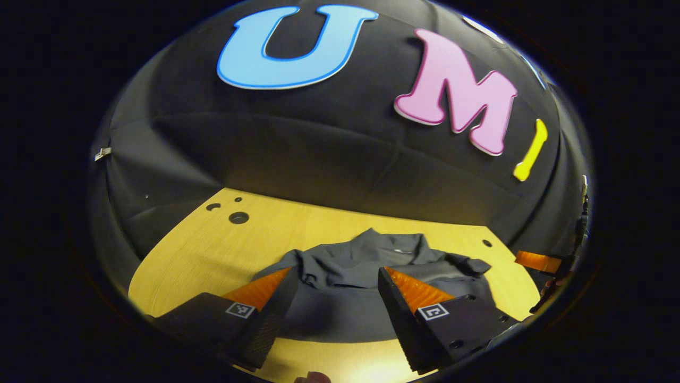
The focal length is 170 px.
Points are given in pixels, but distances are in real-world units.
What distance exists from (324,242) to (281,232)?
10.3 cm

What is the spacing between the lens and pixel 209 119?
0.937 feet

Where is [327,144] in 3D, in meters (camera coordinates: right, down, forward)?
(-0.025, -0.122, 0.348)

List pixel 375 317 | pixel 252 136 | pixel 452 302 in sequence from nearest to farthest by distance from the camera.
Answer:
pixel 452 302 < pixel 375 317 < pixel 252 136

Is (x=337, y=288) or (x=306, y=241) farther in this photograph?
(x=306, y=241)

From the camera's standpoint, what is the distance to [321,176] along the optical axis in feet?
1.349

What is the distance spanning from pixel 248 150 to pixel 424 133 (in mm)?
411

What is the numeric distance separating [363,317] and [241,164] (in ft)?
1.537

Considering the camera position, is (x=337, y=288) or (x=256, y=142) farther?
(x=256, y=142)

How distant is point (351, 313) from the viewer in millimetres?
205

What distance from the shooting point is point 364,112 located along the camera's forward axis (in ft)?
0.965

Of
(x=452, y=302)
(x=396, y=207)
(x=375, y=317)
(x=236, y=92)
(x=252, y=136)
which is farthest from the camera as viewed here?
(x=396, y=207)

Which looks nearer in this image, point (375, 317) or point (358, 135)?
point (375, 317)

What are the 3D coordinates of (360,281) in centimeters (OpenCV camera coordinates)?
(3.9, 17.9, 27.4)

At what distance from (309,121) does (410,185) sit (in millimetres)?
298

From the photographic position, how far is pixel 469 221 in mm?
502

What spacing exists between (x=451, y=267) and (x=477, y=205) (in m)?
0.300

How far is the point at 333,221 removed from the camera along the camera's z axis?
0.446m

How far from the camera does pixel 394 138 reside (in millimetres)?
327

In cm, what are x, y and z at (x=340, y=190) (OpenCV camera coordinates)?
(0.5, -1.4, 44.1)

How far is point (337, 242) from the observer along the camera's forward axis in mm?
377

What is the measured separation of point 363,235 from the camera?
38.2 cm

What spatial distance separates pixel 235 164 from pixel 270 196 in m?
0.153
